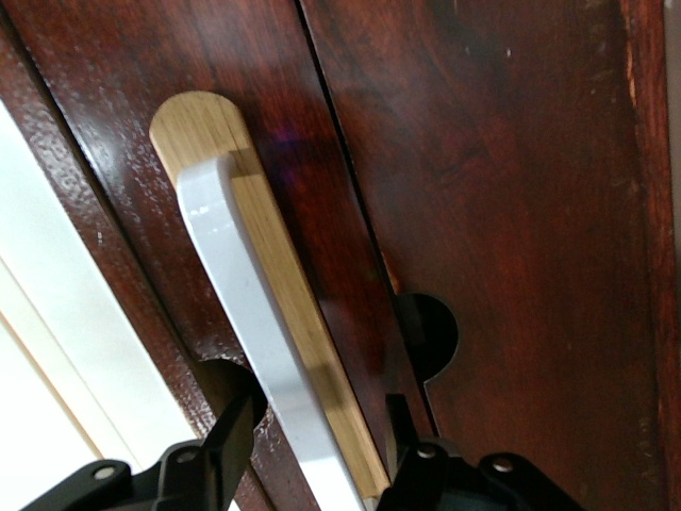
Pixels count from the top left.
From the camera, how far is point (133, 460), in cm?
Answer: The camera is 17.5 cm from point (133, 460).
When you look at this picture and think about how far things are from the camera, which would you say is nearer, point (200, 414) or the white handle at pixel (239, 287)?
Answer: The white handle at pixel (239, 287), it seems.
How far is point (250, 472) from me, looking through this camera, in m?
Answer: Around 0.183 m.
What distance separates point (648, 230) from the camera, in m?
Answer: I'd estimate 0.160 m.
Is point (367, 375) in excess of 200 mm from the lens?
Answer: no
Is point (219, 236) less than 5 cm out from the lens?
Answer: no
